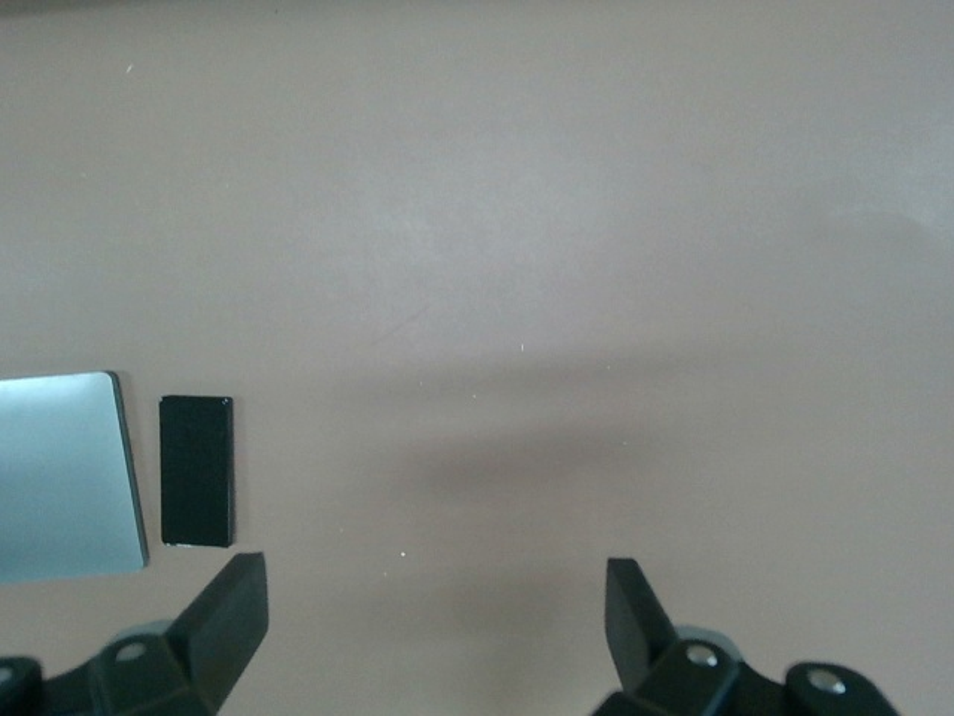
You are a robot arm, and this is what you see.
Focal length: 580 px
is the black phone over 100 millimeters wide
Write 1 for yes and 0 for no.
0
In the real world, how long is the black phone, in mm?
~158 millimeters
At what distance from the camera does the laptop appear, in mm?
~581 millimeters
